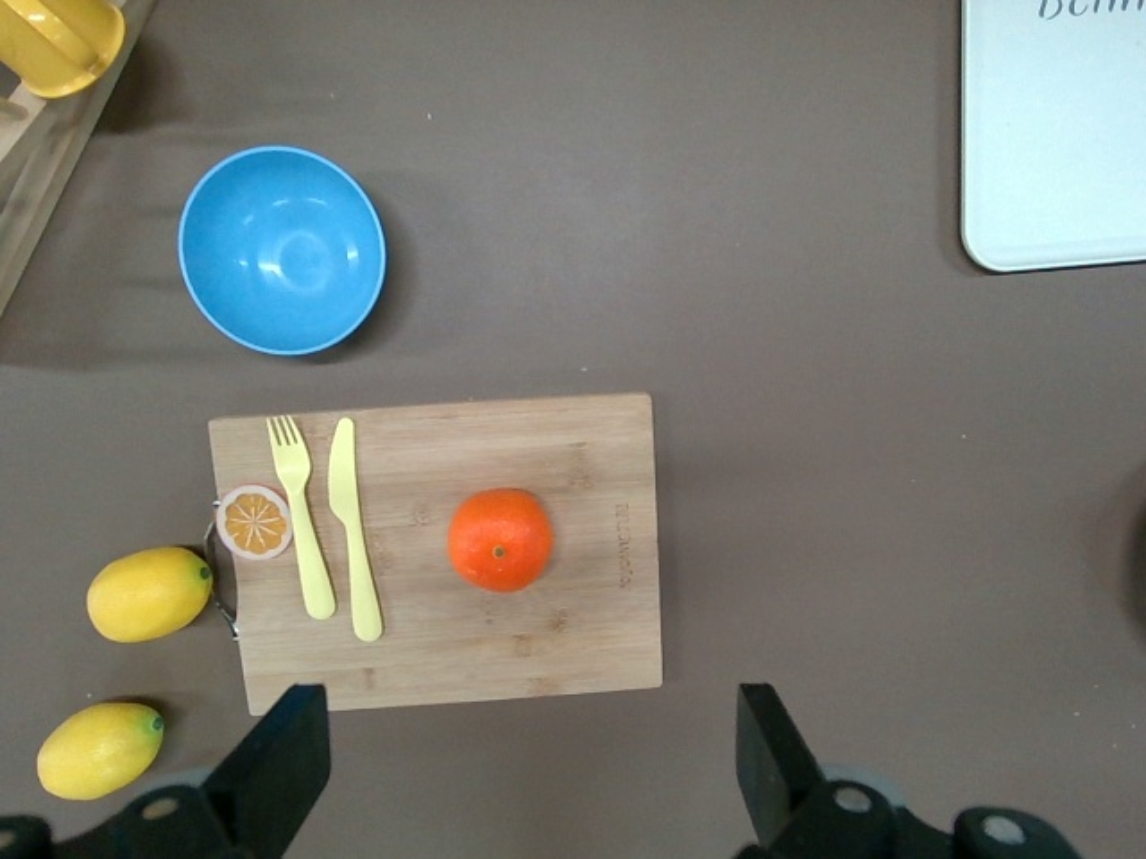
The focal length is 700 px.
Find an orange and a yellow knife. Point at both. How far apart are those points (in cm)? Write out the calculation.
Orange: at (498, 541), depth ~ 47.5 cm
Yellow knife: at (344, 473), depth ~ 51.9 cm
Gap across the image ~ 12.8 cm
Depth gap = 51.9 - 47.5 = 4.4 cm
Straight-line distance = sqrt(gap across the image**2 + depth gap**2) = sqrt(12.8**2 + 4.4**2) = 13.5 cm
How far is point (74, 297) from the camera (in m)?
0.505
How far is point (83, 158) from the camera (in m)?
0.490
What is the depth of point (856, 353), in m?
0.536
